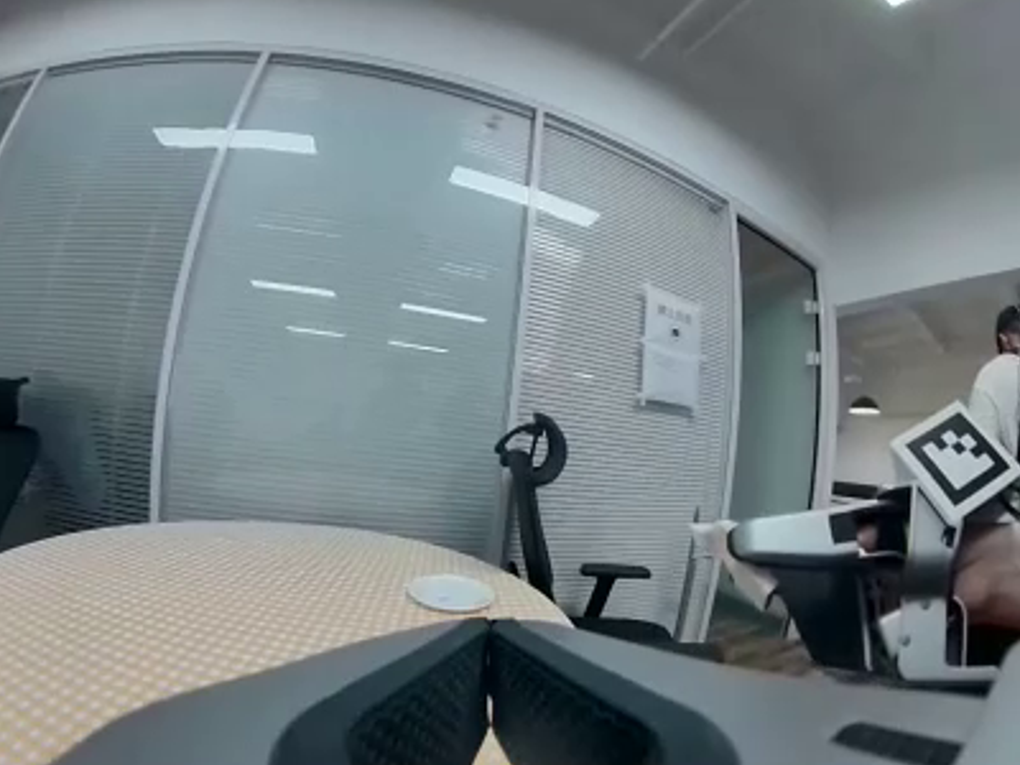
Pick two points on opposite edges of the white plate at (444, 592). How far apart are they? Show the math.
Physical span ≈ 15.4 cm
Opposite edges: (406, 592), (493, 592)
Span in the image = 493 − 406 = 87 px
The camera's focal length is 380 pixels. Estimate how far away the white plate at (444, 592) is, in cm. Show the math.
Depth = focal length × physical span / span in the image = 380 × 15.4 / 87 = 67.3 cm
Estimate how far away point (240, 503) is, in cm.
103.8
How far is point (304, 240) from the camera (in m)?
1.069
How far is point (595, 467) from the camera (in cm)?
135.5
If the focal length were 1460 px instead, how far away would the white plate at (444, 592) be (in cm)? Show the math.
Depth = focal length × physical span / span in the image = 1460 × 15.4 / 87 = 258.4 cm
